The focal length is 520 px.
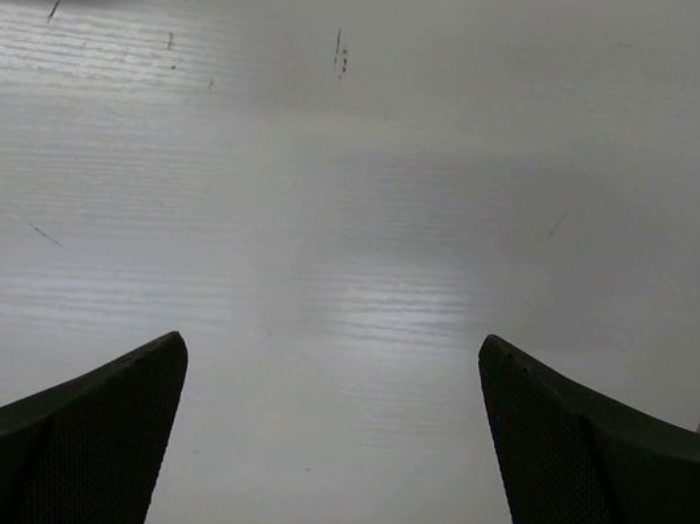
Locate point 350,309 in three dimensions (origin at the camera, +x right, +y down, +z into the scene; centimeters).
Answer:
(0.0, 2.4, 26.6)

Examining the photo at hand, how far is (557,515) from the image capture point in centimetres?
9.0

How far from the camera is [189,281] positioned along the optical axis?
255 mm

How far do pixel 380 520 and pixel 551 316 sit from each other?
0.17 meters

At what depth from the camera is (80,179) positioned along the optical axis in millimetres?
235

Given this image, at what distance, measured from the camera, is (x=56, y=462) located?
8.4 centimetres

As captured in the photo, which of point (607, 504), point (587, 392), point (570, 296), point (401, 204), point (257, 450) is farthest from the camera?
point (257, 450)

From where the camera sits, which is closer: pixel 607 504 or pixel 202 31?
pixel 607 504

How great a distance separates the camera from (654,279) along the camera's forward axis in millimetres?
272

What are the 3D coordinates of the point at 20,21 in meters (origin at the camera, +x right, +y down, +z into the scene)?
(-0.133, -0.097, 0.212)

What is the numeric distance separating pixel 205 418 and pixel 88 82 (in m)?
0.18

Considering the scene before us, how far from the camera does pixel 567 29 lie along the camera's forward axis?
0.746 feet

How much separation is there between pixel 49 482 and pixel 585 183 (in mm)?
246

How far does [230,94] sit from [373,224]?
0.285 ft

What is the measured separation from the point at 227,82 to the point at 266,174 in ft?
0.14

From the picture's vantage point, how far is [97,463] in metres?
0.10

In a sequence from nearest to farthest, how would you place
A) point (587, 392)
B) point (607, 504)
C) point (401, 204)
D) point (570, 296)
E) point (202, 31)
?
point (607, 504) < point (587, 392) < point (202, 31) < point (401, 204) < point (570, 296)

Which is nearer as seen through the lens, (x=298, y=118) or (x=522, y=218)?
(x=298, y=118)

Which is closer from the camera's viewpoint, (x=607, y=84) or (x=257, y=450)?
(x=607, y=84)

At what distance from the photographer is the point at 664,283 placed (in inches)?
10.75

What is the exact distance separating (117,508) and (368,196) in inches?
6.83

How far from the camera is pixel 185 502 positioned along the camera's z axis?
0.30 meters

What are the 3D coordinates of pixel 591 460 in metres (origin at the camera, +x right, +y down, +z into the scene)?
(0.037, 0.030, 0.078)
